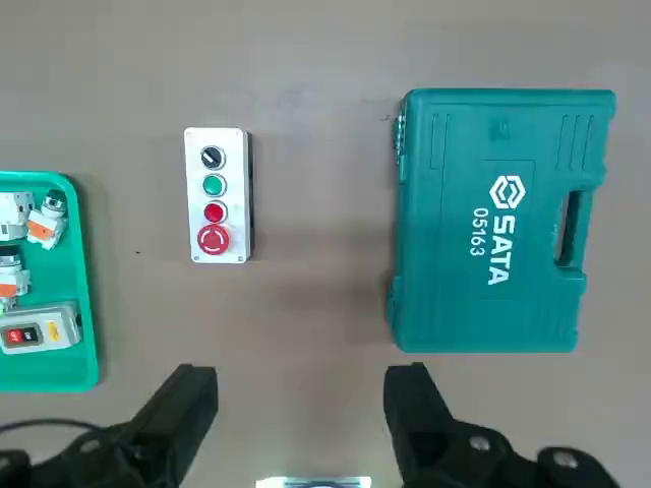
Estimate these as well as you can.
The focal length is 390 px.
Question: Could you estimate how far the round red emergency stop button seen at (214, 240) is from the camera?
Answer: 0.484 m

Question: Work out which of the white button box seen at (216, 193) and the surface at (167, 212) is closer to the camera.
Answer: the white button box seen at (216, 193)

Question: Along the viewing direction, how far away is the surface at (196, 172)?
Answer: 0.481 m

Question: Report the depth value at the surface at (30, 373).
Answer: 0.616 m

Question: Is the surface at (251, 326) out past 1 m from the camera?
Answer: no

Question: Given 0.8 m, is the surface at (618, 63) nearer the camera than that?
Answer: yes

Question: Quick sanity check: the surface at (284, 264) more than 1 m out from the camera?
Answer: no

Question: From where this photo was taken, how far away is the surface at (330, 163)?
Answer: 0.546 m

